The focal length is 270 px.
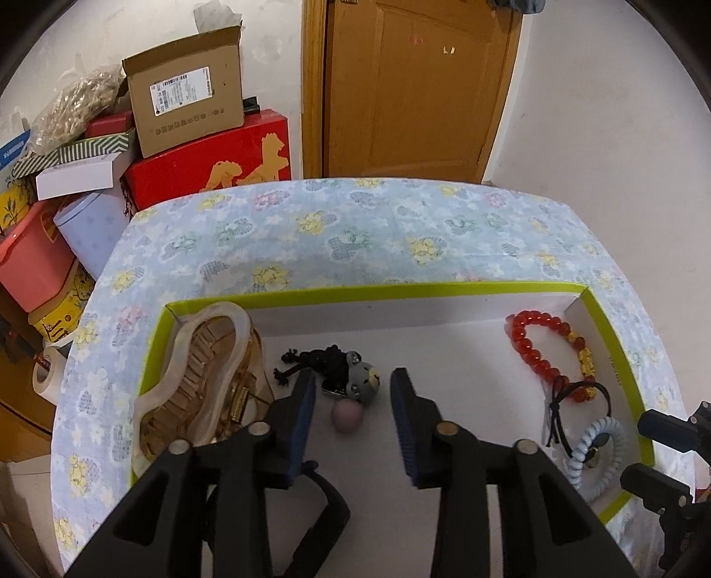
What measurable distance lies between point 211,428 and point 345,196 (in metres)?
0.22

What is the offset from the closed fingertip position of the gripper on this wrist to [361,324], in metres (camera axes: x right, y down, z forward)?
(0.005, -0.024, 0.016)

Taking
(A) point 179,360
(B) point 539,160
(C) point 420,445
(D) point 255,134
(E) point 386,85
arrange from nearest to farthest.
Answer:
(C) point 420,445 → (A) point 179,360 → (D) point 255,134 → (E) point 386,85 → (B) point 539,160

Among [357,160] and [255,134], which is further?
[357,160]

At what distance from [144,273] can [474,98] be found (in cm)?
117.0

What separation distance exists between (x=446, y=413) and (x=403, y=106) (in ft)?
3.00

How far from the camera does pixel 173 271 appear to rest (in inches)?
6.89

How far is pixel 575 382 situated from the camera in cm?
13.3

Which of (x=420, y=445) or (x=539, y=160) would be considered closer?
(x=420, y=445)

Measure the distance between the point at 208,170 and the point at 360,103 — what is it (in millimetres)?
479

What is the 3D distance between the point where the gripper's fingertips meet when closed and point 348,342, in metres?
0.02

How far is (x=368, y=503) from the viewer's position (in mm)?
97

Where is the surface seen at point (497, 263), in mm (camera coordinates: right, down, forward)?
(119, -34, 200)

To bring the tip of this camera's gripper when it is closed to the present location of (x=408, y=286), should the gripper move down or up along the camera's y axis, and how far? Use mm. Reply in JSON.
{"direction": "up", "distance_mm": 44}

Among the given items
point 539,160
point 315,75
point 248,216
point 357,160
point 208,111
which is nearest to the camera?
point 248,216

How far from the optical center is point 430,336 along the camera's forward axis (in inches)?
5.93

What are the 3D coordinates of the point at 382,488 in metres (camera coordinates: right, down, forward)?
(0.014, 0.082, 0.102)

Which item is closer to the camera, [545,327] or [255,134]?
[545,327]

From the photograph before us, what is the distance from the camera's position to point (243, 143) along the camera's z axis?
498 millimetres

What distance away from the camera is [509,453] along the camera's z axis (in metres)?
0.07

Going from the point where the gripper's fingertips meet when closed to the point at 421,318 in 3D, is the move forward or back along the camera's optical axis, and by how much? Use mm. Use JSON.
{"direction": "forward", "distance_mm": 19}

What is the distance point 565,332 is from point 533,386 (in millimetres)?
58

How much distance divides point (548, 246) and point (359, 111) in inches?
27.65

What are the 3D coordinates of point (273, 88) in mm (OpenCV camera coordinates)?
(-209, -582, 542)

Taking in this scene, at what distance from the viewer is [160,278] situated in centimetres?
17.0

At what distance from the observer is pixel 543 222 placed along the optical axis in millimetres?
254

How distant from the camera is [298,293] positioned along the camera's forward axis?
5.05 inches
